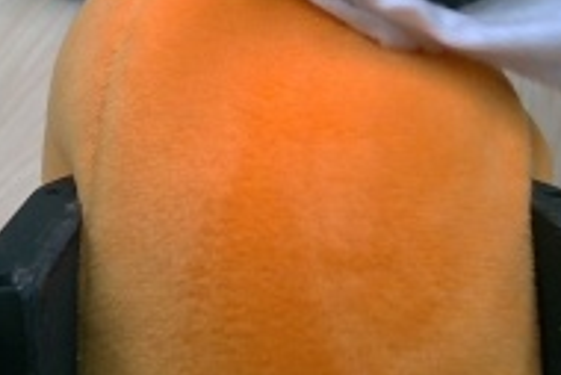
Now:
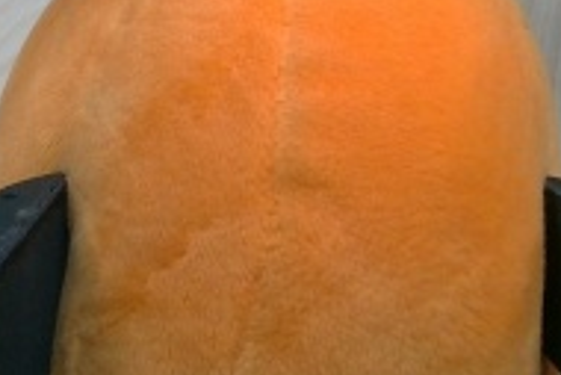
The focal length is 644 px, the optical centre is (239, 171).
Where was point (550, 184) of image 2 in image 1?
on the gripper
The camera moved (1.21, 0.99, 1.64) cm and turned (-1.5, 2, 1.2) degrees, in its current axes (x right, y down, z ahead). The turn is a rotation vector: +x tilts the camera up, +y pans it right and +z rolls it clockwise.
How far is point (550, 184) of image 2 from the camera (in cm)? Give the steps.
Same point in image 1: it moves with the camera, so can't triangulate
Depth by eye ≈ 8.9 cm
